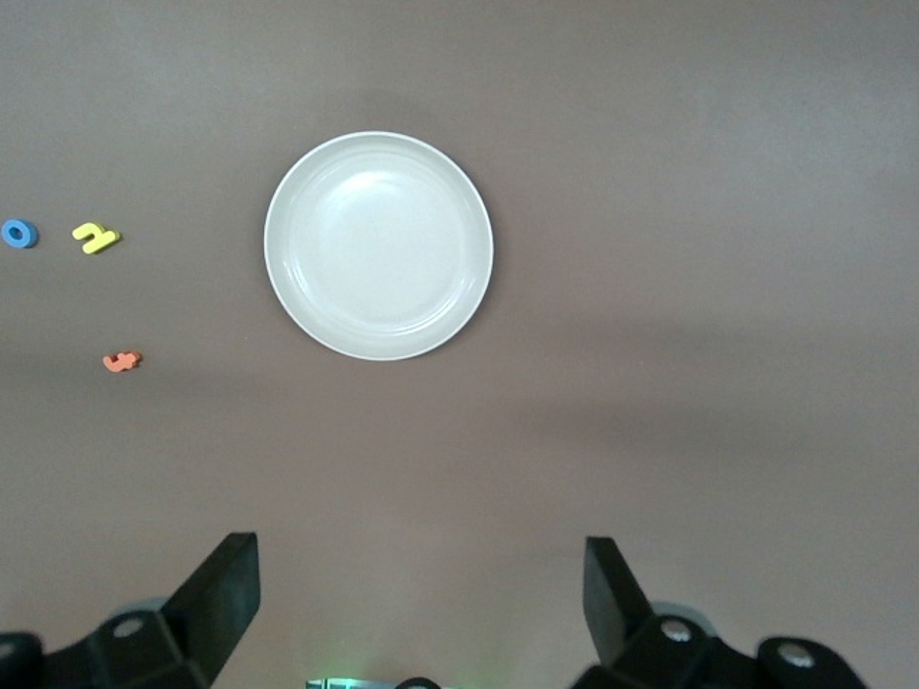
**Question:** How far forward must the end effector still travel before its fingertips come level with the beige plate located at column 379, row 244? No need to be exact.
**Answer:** 35 centimetres.

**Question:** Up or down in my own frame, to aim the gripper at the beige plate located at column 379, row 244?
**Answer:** Up.

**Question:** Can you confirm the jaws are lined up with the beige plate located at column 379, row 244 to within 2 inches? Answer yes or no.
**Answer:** No.

